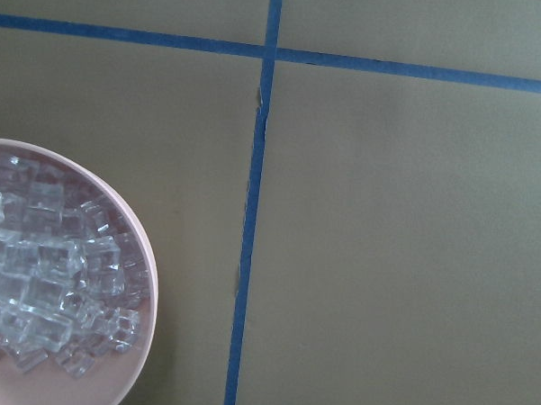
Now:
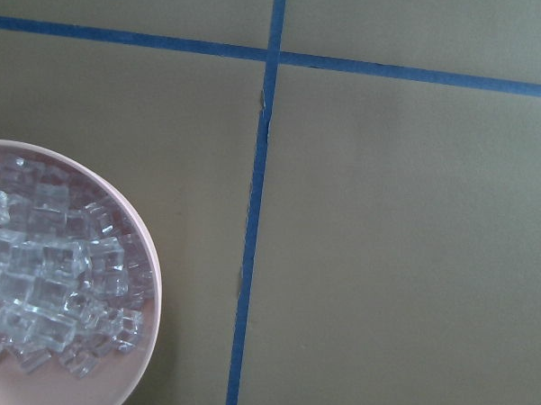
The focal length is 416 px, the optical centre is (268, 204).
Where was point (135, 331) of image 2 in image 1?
[132, 331]
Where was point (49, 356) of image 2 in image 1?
[45, 356]
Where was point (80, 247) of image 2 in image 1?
[75, 247]
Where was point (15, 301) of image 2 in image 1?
[11, 300]
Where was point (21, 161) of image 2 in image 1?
[15, 160]
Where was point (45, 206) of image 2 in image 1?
[40, 205]
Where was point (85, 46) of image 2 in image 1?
[81, 43]
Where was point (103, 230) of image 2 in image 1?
[99, 229]
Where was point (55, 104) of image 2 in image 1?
[50, 102]
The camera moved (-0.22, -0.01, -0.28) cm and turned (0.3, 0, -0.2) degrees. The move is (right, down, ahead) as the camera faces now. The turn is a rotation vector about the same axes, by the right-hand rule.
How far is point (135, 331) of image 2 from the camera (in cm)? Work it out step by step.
Same point in image 1: (132, 331)
Lens distortion: small
With the camera's turn undone = (132, 331) rotated by (-0.3, 0, 0.2) degrees = (131, 333)
Disparity in x = 131 - 135 = -4 px, too small to triangulate
Depth by eye ~ 31.0 cm
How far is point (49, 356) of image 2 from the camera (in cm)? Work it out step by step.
Same point in image 1: (45, 356)
Lens distortion: small
With the camera's turn undone = (45, 356) rotated by (-0.3, 0, 0.2) degrees = (44, 358)
Disparity in x = 44 - 49 = -5 px, too small to triangulate
Depth by eye ~ 32.4 cm
